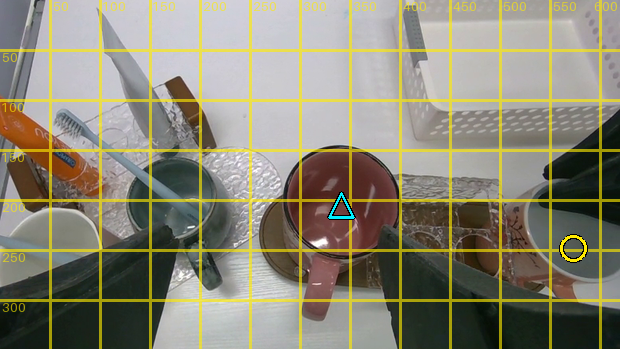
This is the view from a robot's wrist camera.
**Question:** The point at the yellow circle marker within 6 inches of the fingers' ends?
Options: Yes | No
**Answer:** No

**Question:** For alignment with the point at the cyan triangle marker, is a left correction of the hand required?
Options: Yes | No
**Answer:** No

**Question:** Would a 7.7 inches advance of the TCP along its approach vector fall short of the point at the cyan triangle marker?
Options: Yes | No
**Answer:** No

